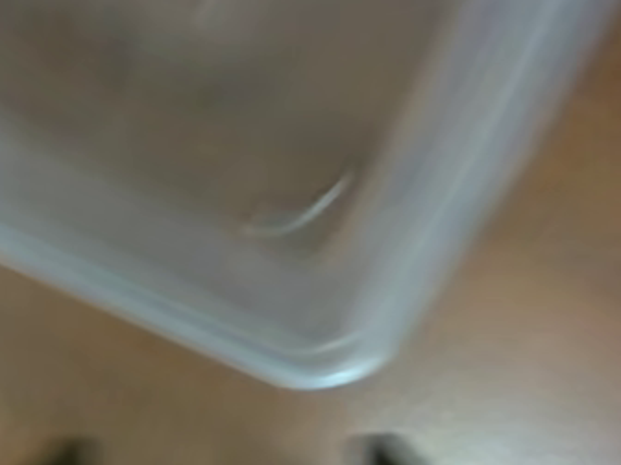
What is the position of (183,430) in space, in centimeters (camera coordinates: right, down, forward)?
(-5.9, 9.3, 27.2)

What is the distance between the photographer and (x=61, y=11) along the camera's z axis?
0.247 metres

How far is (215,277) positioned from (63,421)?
104mm

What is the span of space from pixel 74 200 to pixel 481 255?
177mm

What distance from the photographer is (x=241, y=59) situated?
9.88 inches

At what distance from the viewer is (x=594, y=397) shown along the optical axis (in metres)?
0.272

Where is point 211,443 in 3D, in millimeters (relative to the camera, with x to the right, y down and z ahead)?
(-46, 98, 273)

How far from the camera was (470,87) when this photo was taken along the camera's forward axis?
254mm

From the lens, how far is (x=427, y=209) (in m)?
0.261

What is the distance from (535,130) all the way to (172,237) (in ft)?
0.510

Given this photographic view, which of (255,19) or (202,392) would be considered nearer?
(255,19)

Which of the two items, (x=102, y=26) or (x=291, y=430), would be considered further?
(x=291, y=430)

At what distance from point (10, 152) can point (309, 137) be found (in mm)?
134

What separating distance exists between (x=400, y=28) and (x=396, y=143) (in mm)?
46

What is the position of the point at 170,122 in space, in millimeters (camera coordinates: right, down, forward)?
(-60, -47, 254)

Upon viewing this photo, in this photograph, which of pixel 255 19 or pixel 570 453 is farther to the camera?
pixel 570 453

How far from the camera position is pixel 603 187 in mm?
260

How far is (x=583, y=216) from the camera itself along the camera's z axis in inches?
10.31

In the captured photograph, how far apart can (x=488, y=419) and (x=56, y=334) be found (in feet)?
0.648

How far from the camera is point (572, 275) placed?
265 millimetres

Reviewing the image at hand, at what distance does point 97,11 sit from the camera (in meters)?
0.247
